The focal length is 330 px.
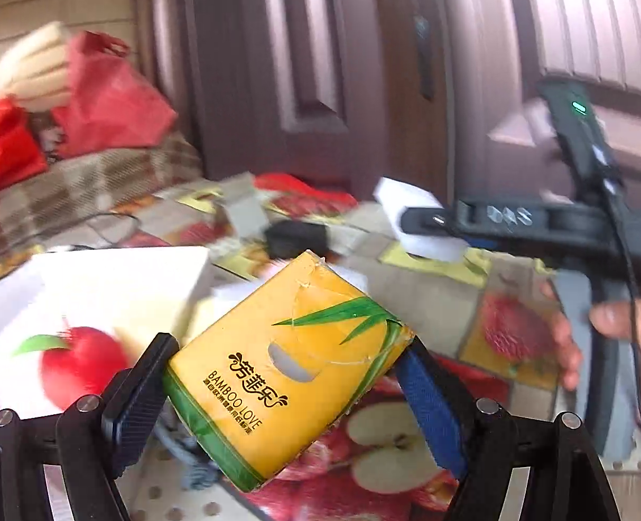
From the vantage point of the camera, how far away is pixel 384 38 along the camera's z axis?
453mm

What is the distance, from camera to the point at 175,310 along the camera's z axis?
213 millimetres

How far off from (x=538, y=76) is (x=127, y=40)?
1.184m

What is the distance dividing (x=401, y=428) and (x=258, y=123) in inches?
35.37

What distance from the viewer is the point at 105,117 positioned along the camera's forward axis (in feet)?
1.824

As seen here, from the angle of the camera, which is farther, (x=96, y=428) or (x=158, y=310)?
(x=158, y=310)

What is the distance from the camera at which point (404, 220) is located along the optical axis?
21.9cm

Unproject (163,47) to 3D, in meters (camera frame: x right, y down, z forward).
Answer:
(-0.428, -0.607, 0.699)

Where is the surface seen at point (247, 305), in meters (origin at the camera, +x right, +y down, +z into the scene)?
(-0.024, 0.015, 0.106)

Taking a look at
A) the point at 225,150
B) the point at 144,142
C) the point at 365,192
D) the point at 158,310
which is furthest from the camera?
the point at 225,150

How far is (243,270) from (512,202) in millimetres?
280

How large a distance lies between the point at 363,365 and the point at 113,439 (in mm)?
72

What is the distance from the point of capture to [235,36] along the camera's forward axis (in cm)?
74.8

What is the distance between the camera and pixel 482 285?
0.293 metres

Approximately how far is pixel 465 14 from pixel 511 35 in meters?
0.100

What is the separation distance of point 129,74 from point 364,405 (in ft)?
2.702

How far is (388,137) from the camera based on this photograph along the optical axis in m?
0.539

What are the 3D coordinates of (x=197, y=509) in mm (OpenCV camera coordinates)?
(-59, 129, 123)

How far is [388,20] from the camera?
432 millimetres

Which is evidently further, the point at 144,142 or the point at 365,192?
the point at 365,192

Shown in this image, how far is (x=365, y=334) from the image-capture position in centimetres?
9.9

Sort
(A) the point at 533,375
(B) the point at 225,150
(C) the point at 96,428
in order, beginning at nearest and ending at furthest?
(C) the point at 96,428 < (A) the point at 533,375 < (B) the point at 225,150
